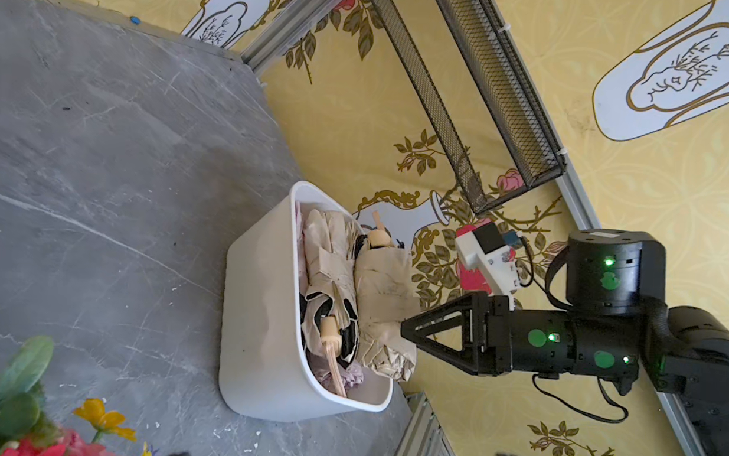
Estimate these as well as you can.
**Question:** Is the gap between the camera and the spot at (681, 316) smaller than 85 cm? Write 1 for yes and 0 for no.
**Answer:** 1

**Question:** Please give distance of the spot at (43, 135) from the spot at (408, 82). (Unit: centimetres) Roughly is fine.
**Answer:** It's about 56 cm.

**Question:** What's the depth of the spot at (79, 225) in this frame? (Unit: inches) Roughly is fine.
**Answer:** That's 14 in.

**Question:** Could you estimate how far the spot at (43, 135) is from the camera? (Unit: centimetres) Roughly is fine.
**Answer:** Around 37 cm.

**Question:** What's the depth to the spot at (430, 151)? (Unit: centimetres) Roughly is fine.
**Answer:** 75 cm, roughly.

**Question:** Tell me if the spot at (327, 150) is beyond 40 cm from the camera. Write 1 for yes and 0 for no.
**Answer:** 1

